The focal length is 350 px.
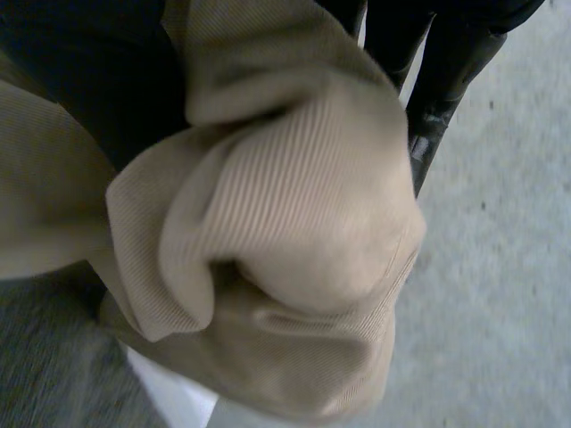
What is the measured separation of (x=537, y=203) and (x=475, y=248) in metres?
0.100

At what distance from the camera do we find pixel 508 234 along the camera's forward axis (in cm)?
47.4

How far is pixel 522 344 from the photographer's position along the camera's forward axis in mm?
488

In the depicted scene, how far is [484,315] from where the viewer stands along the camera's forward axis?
1.600ft

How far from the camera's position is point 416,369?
1.651 ft

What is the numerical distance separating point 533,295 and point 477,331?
89 mm

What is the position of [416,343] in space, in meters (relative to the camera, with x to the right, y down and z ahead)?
(0.191, 0.190, 0.499)

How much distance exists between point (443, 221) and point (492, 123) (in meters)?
0.144

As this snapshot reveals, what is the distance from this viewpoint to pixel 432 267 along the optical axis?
486mm

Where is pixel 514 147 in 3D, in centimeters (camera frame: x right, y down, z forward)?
(30.8, -8.4, 46.2)

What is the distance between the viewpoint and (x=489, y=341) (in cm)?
49.1

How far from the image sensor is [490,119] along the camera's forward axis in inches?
18.13

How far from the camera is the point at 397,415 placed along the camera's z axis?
0.513m

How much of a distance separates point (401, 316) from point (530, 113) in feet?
1.050

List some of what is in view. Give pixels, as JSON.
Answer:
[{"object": "tan cloth", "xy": [294, 222]}]
